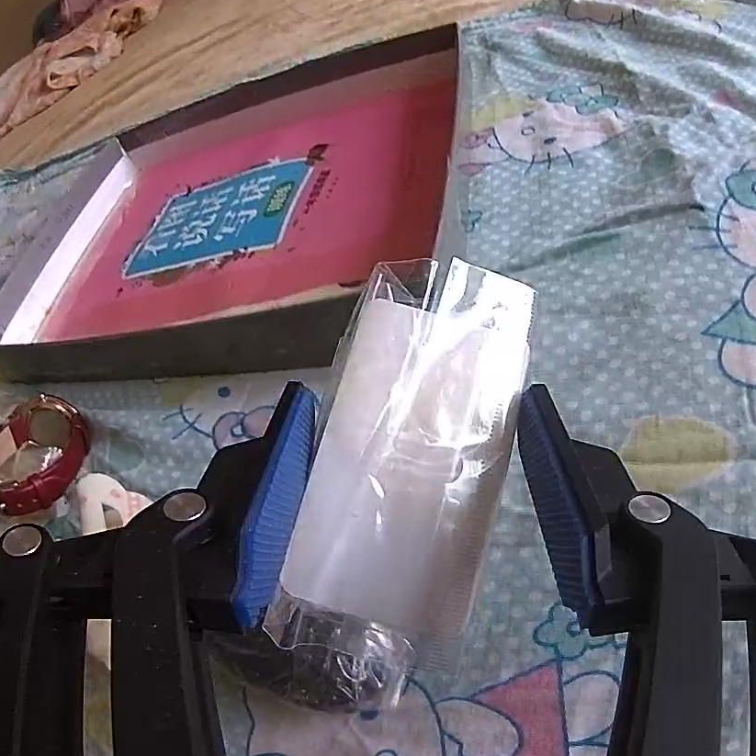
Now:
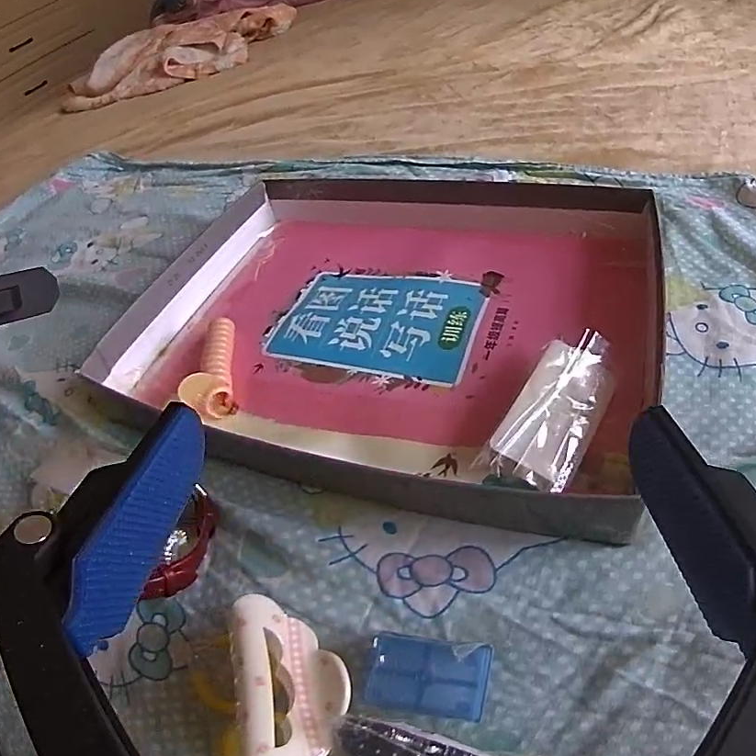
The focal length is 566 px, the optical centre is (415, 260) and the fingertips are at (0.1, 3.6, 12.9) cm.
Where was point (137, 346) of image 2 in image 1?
[24, 310]
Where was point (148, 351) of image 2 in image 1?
[36, 312]
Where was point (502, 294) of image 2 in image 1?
[326, 159]
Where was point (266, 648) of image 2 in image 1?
[104, 520]
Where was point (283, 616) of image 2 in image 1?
[123, 492]
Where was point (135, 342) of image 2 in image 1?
[21, 306]
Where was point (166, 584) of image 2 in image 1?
[38, 494]
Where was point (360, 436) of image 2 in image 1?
[197, 317]
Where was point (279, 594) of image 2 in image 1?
[134, 480]
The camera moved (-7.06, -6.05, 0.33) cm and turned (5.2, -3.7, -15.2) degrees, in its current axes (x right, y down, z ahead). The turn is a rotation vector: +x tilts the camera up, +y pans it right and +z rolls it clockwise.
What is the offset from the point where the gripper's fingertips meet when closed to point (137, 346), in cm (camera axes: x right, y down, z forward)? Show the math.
Same point in image 1: (24, 310)
Lens distortion: too large to triangulate
Depth ≈ 32.6 cm
Right of the camera ≈ -17.7 cm
Down from the camera ≈ 5.5 cm
From the fingertips = (right, down, depth) − fingertips = (-17.7, 5.5, 32.6) − (0.1, 3.6, 12.9) = (-17.8, 1.9, 19.7) cm
Between the fingers? no
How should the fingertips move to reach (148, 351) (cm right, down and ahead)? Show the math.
Same point in image 1: (36, 312)
Lens distortion: too large to triangulate
Depth ≈ 33.4 cm
Right of the camera ≈ -17.3 cm
Down from the camera ≈ 5.9 cm
From the fingertips = (right, down, depth) − fingertips = (-17.3, 5.9, 33.4) − (0.1, 3.6, 12.9) = (-17.4, 2.3, 20.5) cm
Between the fingers? no
